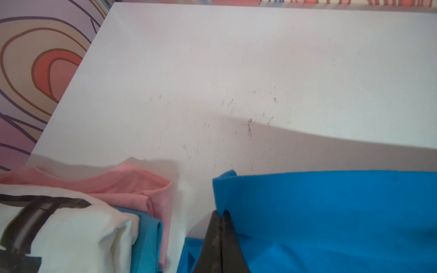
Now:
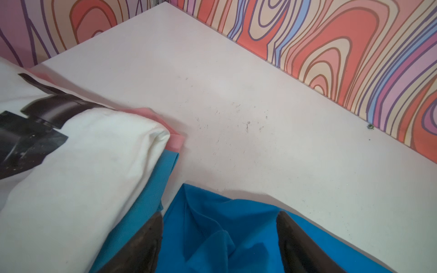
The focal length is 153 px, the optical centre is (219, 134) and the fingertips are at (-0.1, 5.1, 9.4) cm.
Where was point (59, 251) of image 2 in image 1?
out of view
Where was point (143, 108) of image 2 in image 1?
[124, 162]
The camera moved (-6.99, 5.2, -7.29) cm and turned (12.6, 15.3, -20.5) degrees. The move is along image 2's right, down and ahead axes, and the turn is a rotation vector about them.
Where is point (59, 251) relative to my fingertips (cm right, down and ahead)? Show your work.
Same point in image 1: out of view, so can't triangulate
Depth by eye ≈ 10.0 cm
Right of the camera ≈ -10.5 cm
Down from the camera ≈ 7.2 cm
Offset = (right, down, depth) - fingertips = (-10.5, 7.2, 10.0) - (-0.1, 5.1, 9.4) = (-10.4, 2.1, 0.6) cm
Would closing now pinch that exact spot? no
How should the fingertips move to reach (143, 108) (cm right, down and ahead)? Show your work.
Same point in image 1: (124, 162)
Lens distortion: small
With the camera's turn undone = (124, 162) rotated by (-12.6, -15.3, 20.5) degrees = (35, 154)
Parallax in x = 35 - 143 = -108 px
Pixels from centre = 35 - 219 = -184 px
Depth = (focal length · move right - pixels from centre · move ahead) / parallax = (153 · (-6.99) - (-184) · (-7.29)) / (-108) = (-1069.47 - 1341.36) / (-108) = -2410.83 / (-108) = 22.3 cm
Right of the camera ≈ -11.1 cm
Down from the camera ≈ -3.5 cm
Offset = (right, down, depth) - fingertips = (-11.1, -3.5, 22.3) - (-0.1, 5.1, 9.4) = (-11.0, -8.6, 12.9) cm
Would closing now pinch that exact spot? no
